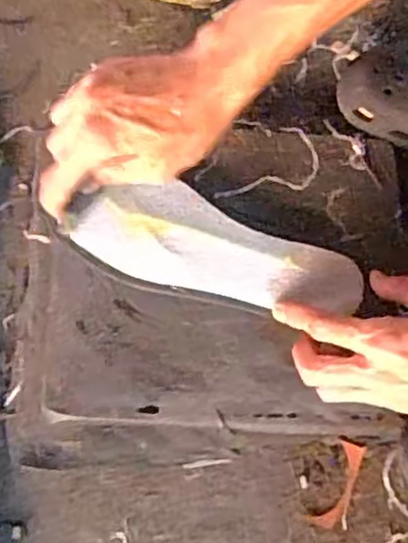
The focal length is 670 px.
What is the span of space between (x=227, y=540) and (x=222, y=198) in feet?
0.842

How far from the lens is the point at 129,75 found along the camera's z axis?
1.456 ft

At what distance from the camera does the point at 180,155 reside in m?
0.452

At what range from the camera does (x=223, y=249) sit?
1.720 ft

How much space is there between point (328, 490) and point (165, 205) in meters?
0.250

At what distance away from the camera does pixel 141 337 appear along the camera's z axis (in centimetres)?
53.0

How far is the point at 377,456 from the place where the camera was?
1.736ft

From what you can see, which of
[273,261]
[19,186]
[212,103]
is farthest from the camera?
[19,186]

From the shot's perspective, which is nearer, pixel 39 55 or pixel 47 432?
pixel 47 432

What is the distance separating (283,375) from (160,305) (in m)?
0.108

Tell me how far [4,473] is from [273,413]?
204 mm

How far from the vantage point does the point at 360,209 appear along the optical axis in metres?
0.546

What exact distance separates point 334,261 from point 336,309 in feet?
0.126

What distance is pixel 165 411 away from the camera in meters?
0.522

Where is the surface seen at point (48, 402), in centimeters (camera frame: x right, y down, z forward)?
(-11.4, 9.4, 53.2)

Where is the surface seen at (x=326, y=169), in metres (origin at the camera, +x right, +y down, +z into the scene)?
(0.103, -0.086, 0.549)

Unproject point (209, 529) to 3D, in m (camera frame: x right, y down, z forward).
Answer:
(0.006, 0.189, 0.535)

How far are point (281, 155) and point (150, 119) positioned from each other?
0.155 meters

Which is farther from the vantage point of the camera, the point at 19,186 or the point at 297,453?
the point at 19,186

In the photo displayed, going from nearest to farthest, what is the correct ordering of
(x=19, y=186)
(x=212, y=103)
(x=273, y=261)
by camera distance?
(x=212, y=103), (x=273, y=261), (x=19, y=186)

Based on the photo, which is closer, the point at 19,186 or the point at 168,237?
the point at 168,237

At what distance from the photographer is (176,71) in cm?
44.3

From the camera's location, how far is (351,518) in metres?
0.526
